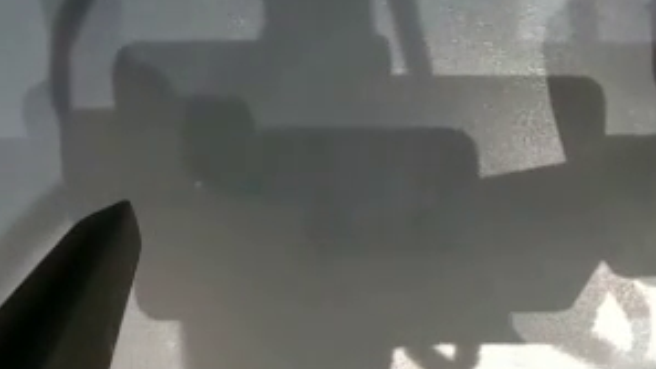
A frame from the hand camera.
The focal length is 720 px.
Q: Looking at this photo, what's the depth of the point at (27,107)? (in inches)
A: Looks like 6 in.
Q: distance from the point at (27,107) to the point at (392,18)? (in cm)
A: About 7 cm.
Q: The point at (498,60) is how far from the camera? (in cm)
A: It's about 14 cm away.
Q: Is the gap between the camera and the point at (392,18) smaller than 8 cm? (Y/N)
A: N
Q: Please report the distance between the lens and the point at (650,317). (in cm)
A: The camera is 15 cm from the point at (650,317).
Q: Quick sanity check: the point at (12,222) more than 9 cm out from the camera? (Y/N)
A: Y
